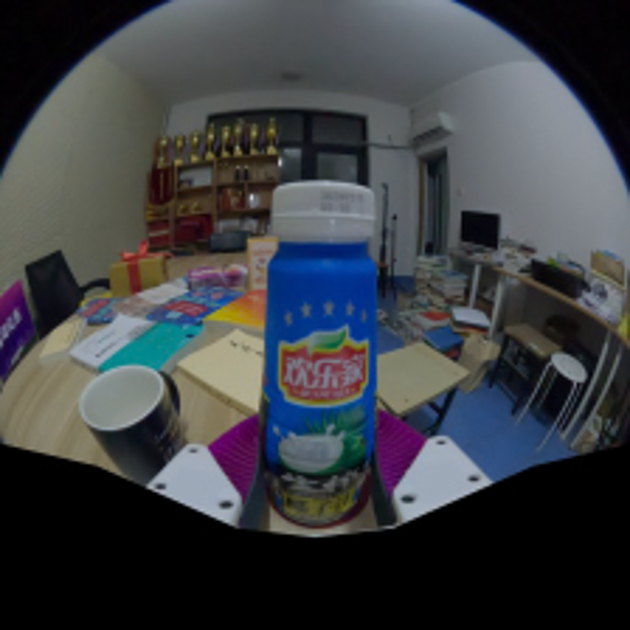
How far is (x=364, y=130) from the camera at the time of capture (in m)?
2.91

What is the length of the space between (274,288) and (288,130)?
3.76m

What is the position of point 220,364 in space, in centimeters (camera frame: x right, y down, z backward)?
(-14.1, 7.4, -33.7)

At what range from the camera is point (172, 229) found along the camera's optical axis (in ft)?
8.86

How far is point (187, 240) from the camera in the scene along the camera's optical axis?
110.99 inches

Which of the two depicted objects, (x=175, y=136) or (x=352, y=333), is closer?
(x=352, y=333)

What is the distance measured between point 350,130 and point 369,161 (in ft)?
1.98

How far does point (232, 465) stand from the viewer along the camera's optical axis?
0.09 metres

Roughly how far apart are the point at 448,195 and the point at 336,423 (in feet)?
11.52

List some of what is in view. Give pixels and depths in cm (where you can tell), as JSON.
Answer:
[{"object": "upright blue bottle", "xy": [322, 352], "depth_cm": 8.6}, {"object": "cup", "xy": [127, 417]}, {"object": "table", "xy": [57, 395]}]

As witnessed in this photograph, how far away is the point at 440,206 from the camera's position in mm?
2947

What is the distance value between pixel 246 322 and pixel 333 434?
0.42 metres

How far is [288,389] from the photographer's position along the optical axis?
0.09m

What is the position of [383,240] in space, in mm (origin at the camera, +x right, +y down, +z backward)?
(986, -1071, -3401)

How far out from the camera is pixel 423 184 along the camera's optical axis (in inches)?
124.57

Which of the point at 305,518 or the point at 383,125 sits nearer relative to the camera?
the point at 305,518

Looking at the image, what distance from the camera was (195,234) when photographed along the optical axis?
9.271ft
